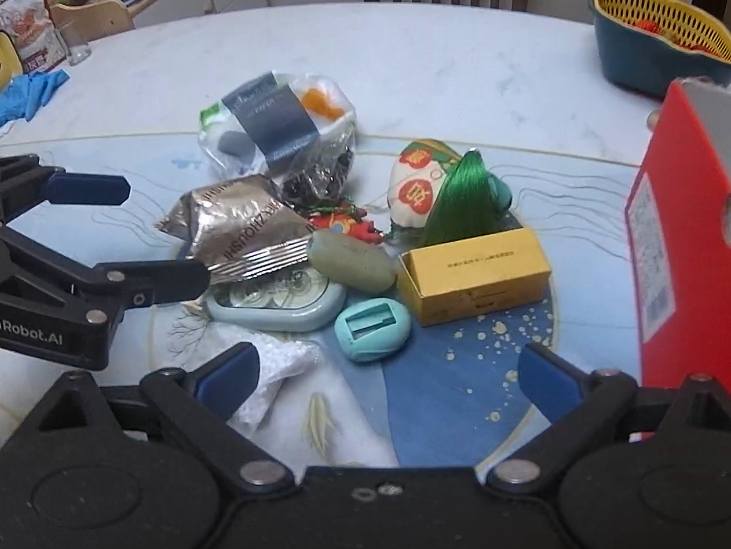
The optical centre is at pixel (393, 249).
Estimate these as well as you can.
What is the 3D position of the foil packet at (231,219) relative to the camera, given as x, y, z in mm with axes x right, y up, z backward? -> [-89, 16, -229]
